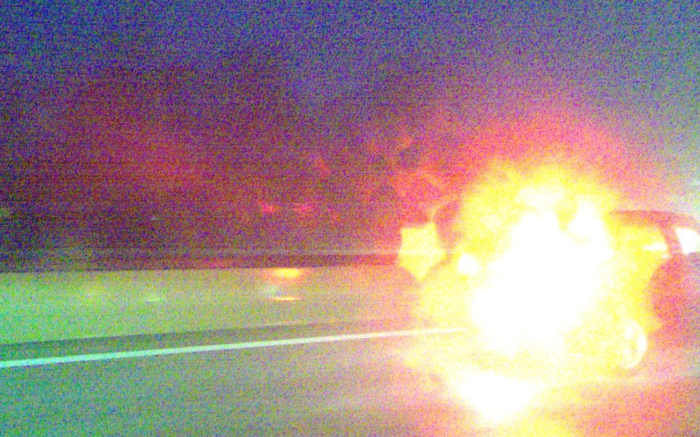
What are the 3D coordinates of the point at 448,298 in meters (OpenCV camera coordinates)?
(0.82, 0.64, 5.38)

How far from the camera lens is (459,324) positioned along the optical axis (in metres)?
5.41

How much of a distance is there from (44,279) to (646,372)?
693cm

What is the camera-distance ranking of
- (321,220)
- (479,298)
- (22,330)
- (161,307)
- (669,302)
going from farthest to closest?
(161,307)
(22,330)
(669,302)
(321,220)
(479,298)

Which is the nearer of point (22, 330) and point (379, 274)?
point (379, 274)

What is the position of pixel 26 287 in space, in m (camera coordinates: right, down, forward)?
(-3.88, 0.79, 7.94)

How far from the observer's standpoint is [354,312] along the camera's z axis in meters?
5.50

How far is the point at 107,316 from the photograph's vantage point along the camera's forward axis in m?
8.25

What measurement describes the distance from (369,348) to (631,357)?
336 cm

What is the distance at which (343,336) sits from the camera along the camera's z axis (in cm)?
524

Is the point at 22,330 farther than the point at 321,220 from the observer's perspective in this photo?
Yes

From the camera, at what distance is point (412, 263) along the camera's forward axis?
5234 mm

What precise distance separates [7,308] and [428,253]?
5400 mm

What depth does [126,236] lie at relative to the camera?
97.9ft

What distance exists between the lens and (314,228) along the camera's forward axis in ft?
20.7

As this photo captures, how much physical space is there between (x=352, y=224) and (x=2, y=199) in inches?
1597

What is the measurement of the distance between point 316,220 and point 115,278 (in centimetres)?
343

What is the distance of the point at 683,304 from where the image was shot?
693cm

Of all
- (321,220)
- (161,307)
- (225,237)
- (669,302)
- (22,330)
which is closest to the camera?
(321,220)

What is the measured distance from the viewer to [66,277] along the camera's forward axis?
812 centimetres

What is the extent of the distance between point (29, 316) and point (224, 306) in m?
2.37

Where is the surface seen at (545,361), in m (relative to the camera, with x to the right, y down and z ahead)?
(2.04, 1.43, 6.73)

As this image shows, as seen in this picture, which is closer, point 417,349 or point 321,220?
point 417,349
